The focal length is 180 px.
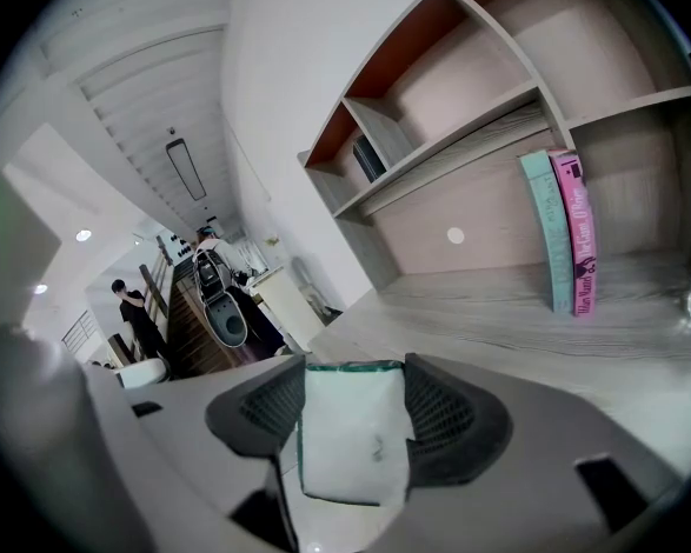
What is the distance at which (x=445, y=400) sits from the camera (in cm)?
6.1

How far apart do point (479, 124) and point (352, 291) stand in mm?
1115

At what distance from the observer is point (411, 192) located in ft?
1.547

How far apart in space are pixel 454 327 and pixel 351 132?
0.628 metres

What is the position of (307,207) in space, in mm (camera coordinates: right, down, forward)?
(-232, -418, 1033)

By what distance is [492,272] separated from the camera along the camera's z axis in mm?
382

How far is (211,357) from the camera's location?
2.359 metres

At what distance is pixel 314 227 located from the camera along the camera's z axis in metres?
1.117

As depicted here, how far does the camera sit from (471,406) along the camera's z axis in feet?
0.153

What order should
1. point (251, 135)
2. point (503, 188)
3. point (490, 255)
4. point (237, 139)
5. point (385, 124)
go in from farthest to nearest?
point (237, 139) > point (251, 135) > point (490, 255) > point (385, 124) > point (503, 188)

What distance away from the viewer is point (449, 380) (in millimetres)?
63

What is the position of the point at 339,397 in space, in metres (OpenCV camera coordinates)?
(-0.004, 0.073, 0.096)

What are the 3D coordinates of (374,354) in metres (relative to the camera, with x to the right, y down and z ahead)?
(0.068, 0.184, 0.396)

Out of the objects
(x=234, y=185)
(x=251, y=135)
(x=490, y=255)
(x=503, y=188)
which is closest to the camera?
(x=503, y=188)

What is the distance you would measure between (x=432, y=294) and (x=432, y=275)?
0.391 ft

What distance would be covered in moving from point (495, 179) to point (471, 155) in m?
0.073

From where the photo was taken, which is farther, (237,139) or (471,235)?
(237,139)

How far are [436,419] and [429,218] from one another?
519 mm

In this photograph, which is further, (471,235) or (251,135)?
(251,135)

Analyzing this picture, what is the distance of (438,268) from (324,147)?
55.5cm

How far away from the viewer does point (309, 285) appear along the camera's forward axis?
78.64 inches

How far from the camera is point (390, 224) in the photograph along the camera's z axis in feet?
2.014
